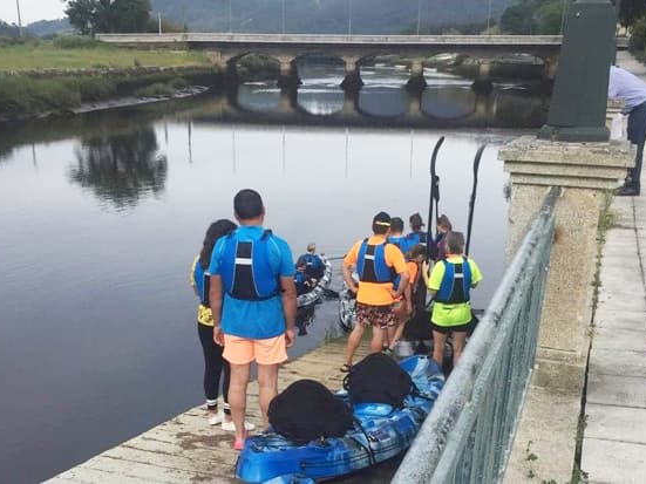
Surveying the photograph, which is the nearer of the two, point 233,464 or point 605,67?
point 605,67

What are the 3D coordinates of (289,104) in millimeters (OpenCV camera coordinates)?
(-2515, -10143, 50740)

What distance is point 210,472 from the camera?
5.52 metres

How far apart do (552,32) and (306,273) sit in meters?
74.8

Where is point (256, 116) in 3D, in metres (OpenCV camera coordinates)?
(-4.29, -8.06, 44.08)

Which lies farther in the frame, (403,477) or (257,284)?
(257,284)

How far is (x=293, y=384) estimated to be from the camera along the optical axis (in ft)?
16.7

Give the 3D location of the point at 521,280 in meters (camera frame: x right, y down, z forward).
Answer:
(0.78, 0.15, 2.72)

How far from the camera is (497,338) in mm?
2196

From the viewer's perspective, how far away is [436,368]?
21.8 ft

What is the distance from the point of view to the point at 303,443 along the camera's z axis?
16.9 ft

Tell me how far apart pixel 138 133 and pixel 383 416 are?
32536 mm

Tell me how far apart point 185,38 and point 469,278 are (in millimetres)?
64357

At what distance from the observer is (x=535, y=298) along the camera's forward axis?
339 centimetres

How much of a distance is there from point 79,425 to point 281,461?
530 centimetres

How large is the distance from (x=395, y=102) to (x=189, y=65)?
66.7 feet

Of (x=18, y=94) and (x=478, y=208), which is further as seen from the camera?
(x=18, y=94)

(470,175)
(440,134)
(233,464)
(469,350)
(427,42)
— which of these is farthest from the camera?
(427,42)

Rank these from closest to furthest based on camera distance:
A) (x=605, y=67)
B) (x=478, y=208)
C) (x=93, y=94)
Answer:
(x=605, y=67) → (x=478, y=208) → (x=93, y=94)

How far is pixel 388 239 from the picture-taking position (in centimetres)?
757

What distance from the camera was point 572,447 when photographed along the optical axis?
3660mm

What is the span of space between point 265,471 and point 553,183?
2835 mm

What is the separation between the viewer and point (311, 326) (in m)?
12.5
